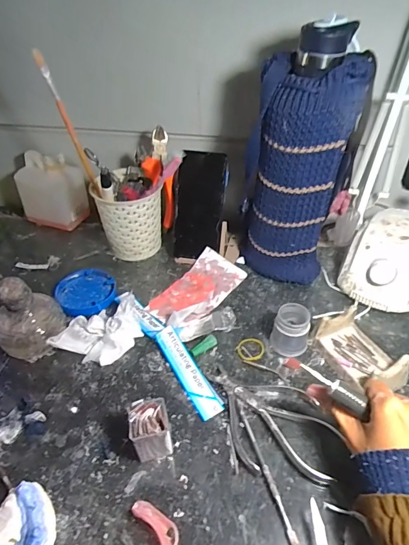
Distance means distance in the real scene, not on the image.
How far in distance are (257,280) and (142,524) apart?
331 millimetres

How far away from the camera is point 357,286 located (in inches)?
19.42

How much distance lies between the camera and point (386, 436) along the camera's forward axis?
0.901 ft

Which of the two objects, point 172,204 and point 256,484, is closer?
point 256,484

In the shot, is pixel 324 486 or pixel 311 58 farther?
pixel 311 58

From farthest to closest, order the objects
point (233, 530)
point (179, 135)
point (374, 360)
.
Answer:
point (179, 135) → point (374, 360) → point (233, 530)

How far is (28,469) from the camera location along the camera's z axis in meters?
0.349

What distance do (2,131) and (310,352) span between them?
0.675 m

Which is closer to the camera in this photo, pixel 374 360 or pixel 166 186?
pixel 374 360

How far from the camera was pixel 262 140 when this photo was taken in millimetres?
436

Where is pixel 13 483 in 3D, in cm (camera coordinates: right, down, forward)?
(-17.2, 19.0, 33.5)

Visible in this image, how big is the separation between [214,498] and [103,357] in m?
0.189

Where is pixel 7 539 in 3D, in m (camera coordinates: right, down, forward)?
(-0.158, 0.214, 0.299)

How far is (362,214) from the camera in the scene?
0.546 meters

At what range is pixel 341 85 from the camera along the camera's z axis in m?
0.364

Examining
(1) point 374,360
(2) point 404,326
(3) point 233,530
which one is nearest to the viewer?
(3) point 233,530

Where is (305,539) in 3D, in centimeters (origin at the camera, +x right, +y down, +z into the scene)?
(8.4, 22.1, 30.7)

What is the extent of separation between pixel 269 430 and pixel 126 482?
0.144m

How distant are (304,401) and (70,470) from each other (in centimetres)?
24.3

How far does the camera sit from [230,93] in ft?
1.764

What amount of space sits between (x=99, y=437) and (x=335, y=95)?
1.353ft

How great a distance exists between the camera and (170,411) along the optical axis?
39.2 cm

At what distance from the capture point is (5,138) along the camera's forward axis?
2.312 feet
